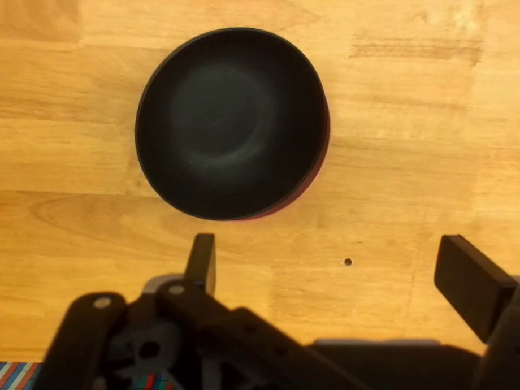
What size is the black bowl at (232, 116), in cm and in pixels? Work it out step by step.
Real size ≈ 17.7 cm
Edge pixels: (135, 124), (328, 124)
Size in pixels = 328 − 135 = 193 px
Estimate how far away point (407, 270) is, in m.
0.485
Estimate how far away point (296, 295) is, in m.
0.493
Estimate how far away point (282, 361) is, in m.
0.081
